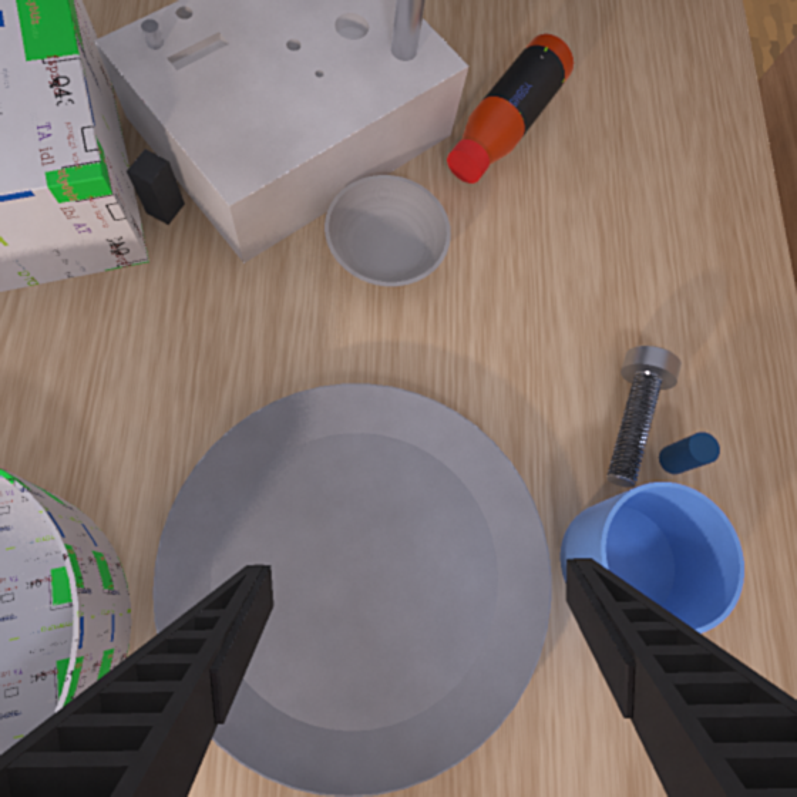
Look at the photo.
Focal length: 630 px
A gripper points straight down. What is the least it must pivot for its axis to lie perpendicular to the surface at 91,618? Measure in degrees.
88
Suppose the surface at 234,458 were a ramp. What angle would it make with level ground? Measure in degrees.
26
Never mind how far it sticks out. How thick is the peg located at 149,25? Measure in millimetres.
11
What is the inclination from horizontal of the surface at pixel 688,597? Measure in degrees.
88
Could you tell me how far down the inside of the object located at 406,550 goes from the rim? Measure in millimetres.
15
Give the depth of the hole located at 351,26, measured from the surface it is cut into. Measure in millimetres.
12
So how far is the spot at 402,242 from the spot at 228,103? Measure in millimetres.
150
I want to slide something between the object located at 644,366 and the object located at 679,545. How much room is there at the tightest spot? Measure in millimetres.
7
